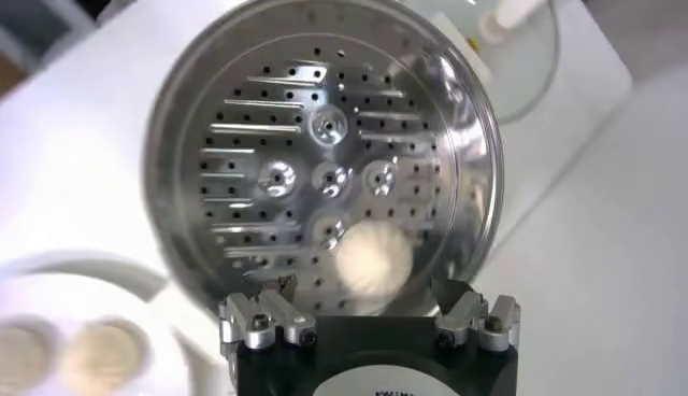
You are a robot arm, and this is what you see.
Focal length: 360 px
[request] Compare the depth of the point at column 522, row 266 and the point at column 56, row 362; which is closer to the camera?
[reply] The point at column 56, row 362
[request] Compare the depth of the point at column 515, row 55 and the point at column 60, row 45; which is closer to the camera?
[reply] The point at column 515, row 55
[request] Compare the depth of the point at column 446, row 64 and the point at column 196, row 46; which is closer to the camera?
[reply] The point at column 196, row 46
[request] Guess how far the point at column 501, row 108 is from the lens.
[reply] 568 millimetres
